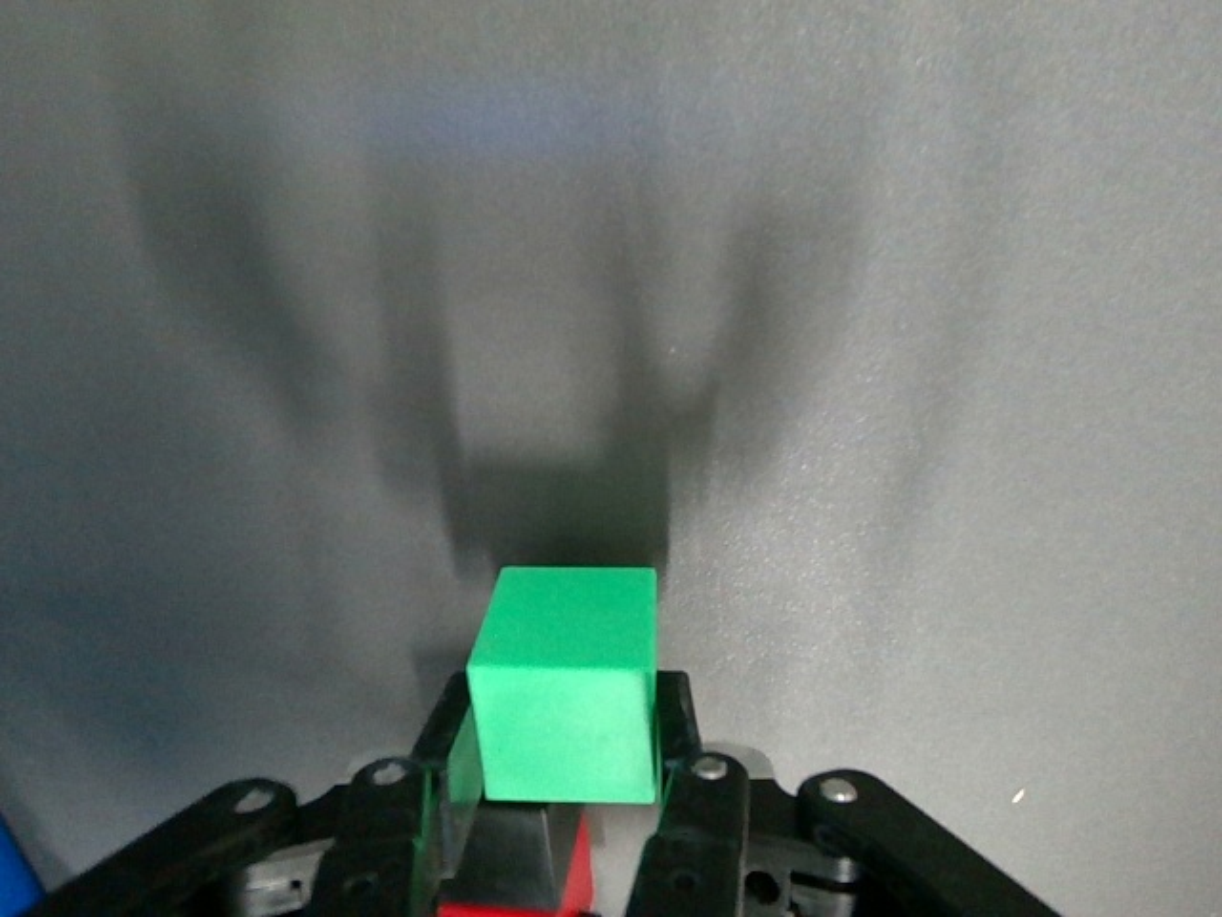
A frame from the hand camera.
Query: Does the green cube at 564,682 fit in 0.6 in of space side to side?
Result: no
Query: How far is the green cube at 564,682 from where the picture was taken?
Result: around 138 mm
